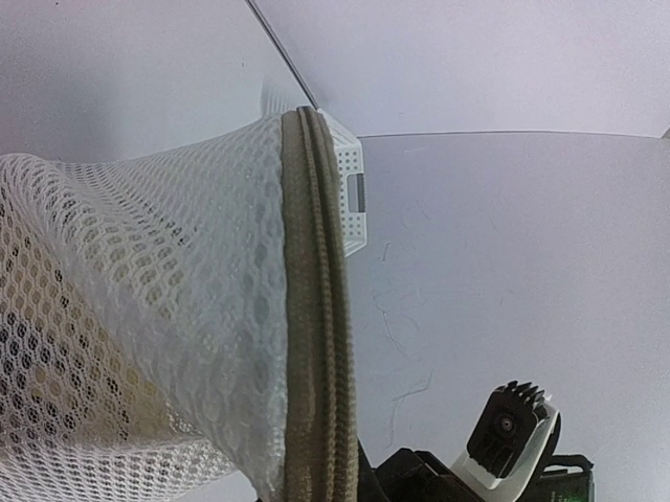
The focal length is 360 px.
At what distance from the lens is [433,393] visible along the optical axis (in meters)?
0.732

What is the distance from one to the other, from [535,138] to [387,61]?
460 millimetres

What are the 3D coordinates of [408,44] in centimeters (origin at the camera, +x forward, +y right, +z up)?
(55.5, 14.6, 35.7)

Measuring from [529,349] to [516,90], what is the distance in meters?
0.572

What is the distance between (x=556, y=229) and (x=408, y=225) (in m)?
0.365

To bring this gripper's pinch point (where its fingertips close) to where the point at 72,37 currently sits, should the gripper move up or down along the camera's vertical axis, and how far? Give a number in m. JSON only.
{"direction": "up", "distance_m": 0.196}

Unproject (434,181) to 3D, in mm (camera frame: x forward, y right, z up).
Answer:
(830, 262, 155)

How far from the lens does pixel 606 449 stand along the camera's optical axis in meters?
0.573

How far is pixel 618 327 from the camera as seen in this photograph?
63.4 centimetres

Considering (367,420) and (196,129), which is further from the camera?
(367,420)

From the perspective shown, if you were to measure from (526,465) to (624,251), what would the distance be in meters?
0.799

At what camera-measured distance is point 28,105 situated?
152 millimetres

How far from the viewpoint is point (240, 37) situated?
15.60 inches

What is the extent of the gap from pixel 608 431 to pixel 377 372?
607 mm

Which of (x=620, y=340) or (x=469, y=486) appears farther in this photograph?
(x=620, y=340)

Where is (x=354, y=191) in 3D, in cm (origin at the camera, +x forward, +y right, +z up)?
(71.0, 5.6, 10.7)

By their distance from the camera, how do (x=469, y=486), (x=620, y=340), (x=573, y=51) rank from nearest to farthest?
(x=469, y=486)
(x=573, y=51)
(x=620, y=340)

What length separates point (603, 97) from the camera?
599mm

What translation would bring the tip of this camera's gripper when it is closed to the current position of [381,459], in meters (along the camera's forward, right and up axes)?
(0.633, 0.130, -0.447)

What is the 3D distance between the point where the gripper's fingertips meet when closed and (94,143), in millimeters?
235

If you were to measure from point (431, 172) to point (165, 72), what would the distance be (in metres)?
0.691

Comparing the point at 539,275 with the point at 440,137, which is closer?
the point at 539,275

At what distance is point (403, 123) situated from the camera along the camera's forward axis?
82.7cm

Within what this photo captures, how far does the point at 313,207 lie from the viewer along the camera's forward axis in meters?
0.089

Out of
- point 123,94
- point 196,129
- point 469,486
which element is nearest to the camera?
point 469,486

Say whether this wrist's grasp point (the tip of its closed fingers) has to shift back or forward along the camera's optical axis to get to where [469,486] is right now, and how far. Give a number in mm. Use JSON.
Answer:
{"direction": "forward", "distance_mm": 79}

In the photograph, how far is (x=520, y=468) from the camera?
160mm
